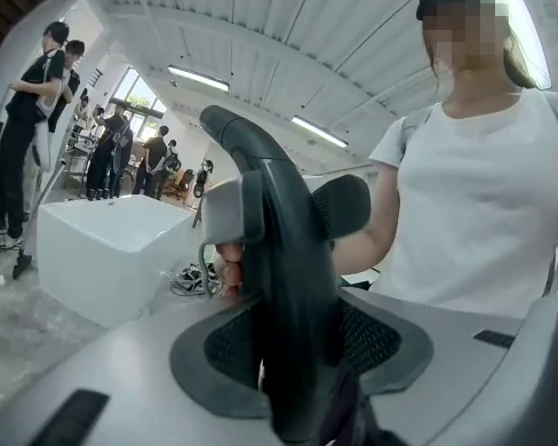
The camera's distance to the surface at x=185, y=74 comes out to 2.11 m.
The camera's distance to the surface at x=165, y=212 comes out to 1.67 m.
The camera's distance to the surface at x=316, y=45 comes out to 1.33 m.
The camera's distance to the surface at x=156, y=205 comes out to 1.76 m.
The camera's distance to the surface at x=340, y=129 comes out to 3.01 m.
